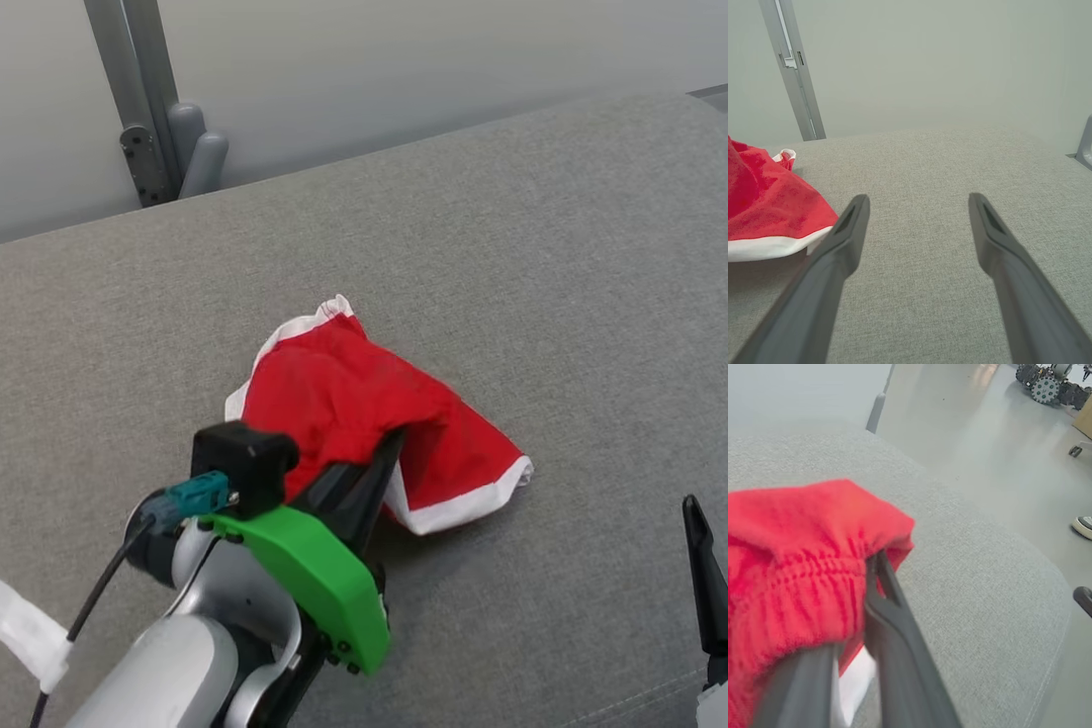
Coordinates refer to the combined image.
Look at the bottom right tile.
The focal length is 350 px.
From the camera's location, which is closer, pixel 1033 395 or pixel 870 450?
pixel 870 450

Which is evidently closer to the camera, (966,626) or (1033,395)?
(966,626)

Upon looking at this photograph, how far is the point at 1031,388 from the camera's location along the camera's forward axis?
3.024 metres

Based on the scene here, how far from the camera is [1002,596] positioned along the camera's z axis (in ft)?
1.370

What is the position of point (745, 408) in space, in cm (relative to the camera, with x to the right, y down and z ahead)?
(-38.8, -33.2, 76.8)

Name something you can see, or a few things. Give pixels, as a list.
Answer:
- gathered red waistband [788,582]

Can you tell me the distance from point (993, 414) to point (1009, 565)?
2.100 metres

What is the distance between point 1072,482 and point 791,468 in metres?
1.769

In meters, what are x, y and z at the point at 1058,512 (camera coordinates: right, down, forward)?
(0.611, -0.139, 1.575)

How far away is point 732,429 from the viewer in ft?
1.439

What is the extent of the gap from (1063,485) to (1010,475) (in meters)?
0.292

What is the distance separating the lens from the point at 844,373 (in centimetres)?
96.2

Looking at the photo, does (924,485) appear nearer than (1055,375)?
Yes

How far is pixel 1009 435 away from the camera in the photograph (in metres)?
2.136

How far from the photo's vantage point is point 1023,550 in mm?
514

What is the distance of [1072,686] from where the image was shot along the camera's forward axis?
85.0 centimetres

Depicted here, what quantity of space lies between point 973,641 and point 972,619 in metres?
0.025

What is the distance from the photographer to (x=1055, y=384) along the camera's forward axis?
2.910 metres
